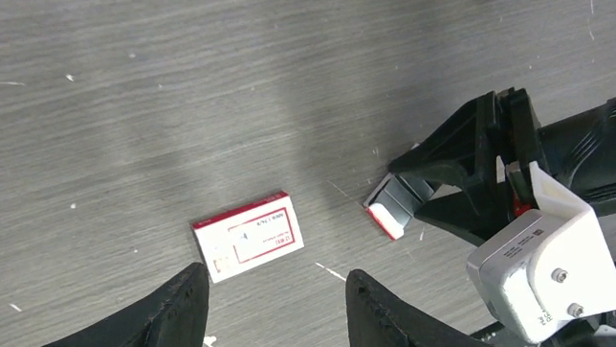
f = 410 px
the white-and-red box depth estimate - 27.5 cm.
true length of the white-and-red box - 6.6 cm.
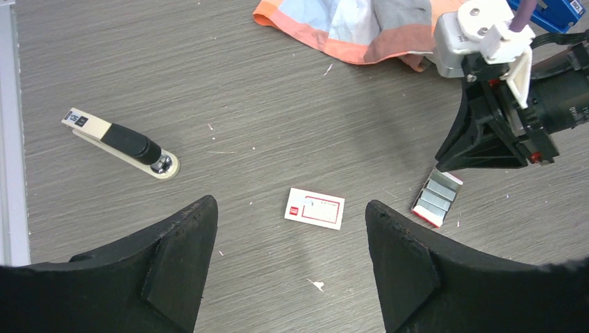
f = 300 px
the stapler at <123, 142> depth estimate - 32.7 cm.
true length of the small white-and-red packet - 6.7 cm.
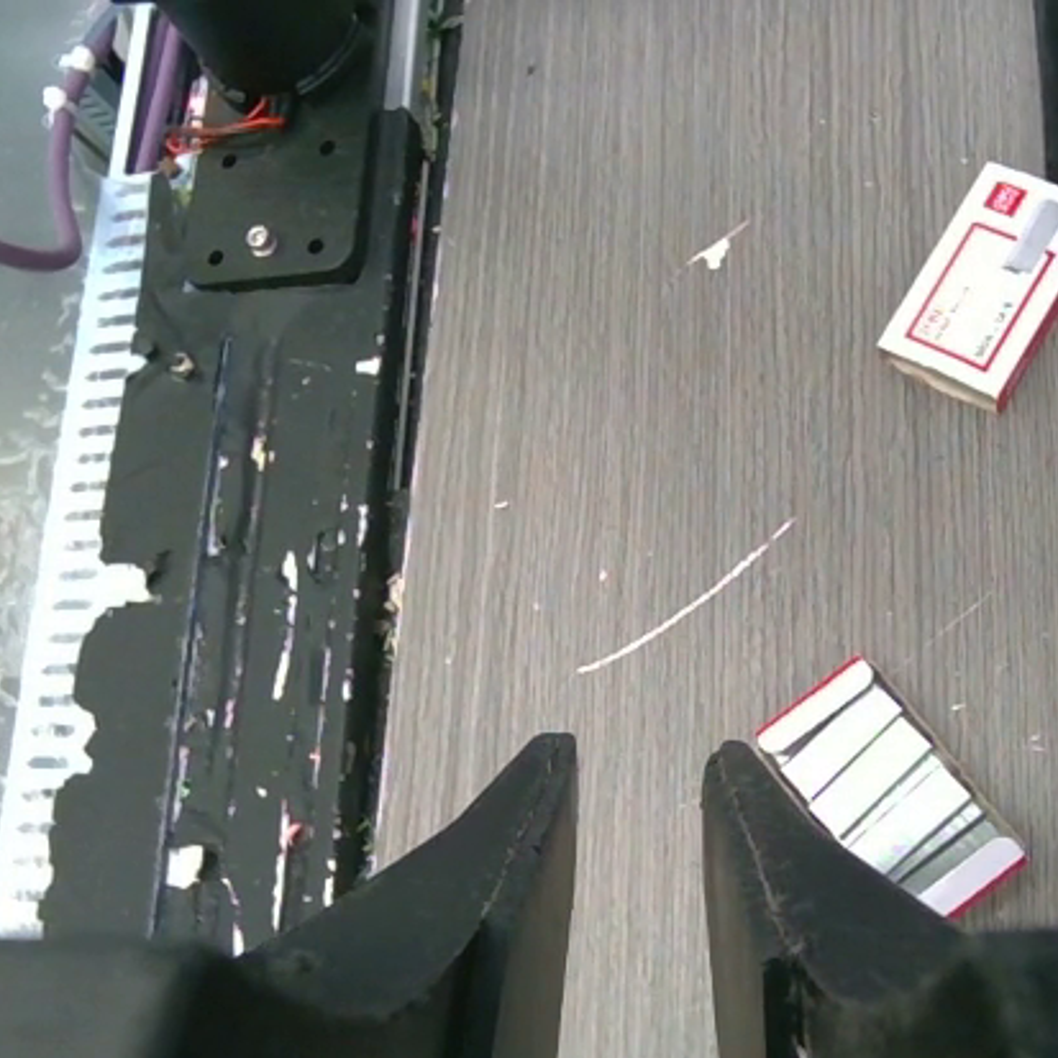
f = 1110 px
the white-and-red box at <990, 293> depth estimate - 32.4 cm.
